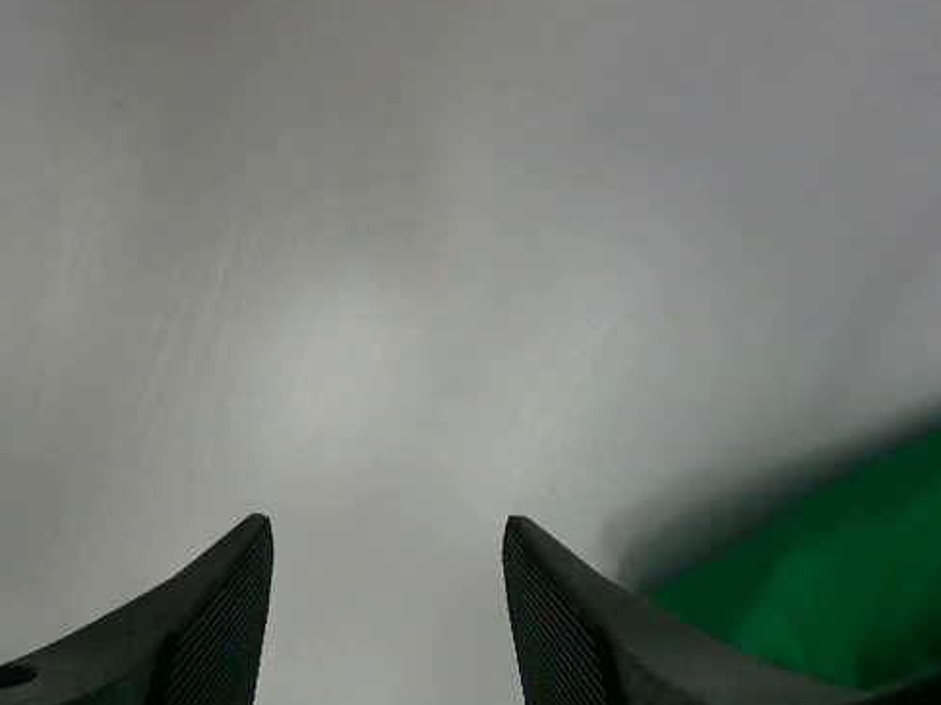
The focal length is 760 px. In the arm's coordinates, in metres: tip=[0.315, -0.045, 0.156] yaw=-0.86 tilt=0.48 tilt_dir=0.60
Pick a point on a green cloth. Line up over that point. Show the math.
Green cloth: at (885, 578)
Going straight down, the gripper lands at: (367, 336)
Gap right in the picture ≈ 0.206 m
Gap up in the picture ≈ -0.093 m
Picture right, in the arm's axes = (cos(yaw), sin(yaw)) = (cos(-0.86), sin(-0.86)) = (0.652, -0.758)
Picture up, in the arm's axes = (-sin(yaw), cos(yaw)) = (0.758, 0.652)
Move = gap right × picture right + gap up × picture up = 0.206 × (0.652, -0.758) + (-0.093) × (0.758, 0.652) = (0.064, -0.217) m
New position = tip + move = (0.315, -0.045) + (0.064, -0.217) = (0.379, -0.262) m
Length of the move = √(0.064² + (-0.217)²) = 0.226 m
Lined up to begin with (within 0.02 m)? 0.226 ≥ 0.02, so no
